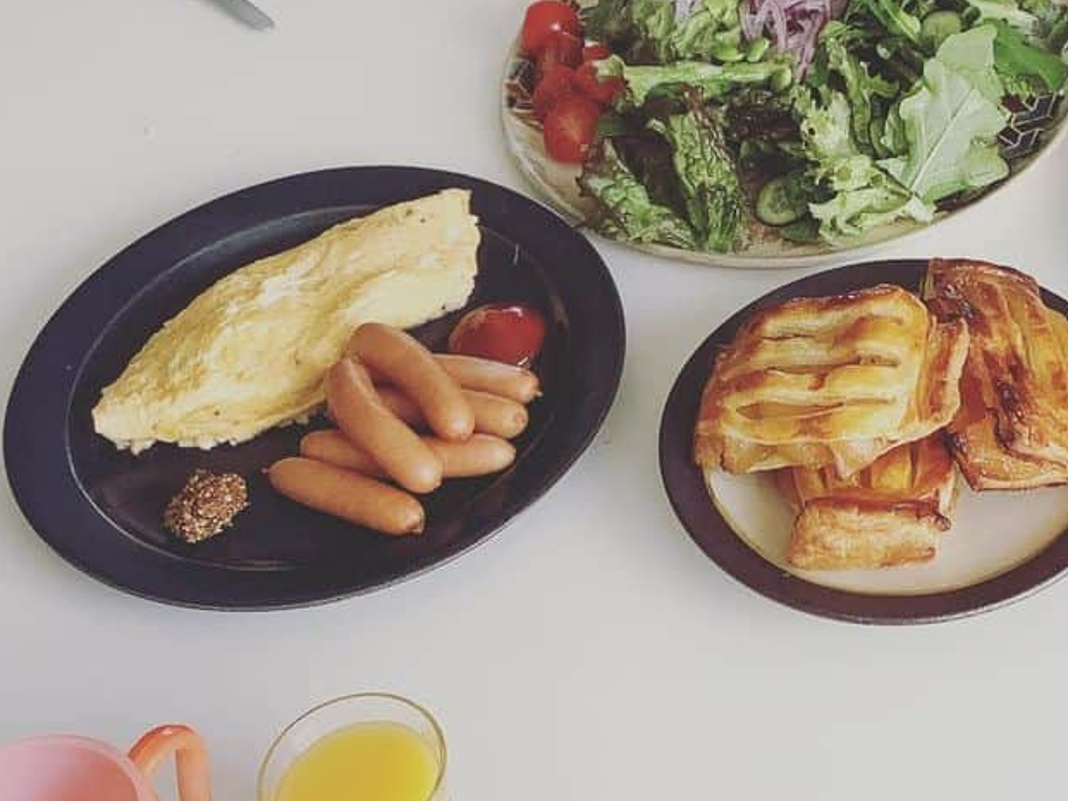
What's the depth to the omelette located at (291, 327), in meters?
1.21 metres
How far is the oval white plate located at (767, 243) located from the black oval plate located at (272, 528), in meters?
0.24 metres
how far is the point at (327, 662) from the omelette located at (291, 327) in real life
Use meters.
0.15 metres
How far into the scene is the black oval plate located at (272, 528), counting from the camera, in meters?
1.16 metres
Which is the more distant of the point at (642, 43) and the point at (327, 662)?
the point at (642, 43)
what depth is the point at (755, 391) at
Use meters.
1.13 metres
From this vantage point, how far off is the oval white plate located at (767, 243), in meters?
1.26 metres
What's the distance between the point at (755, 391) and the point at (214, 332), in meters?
0.23 metres
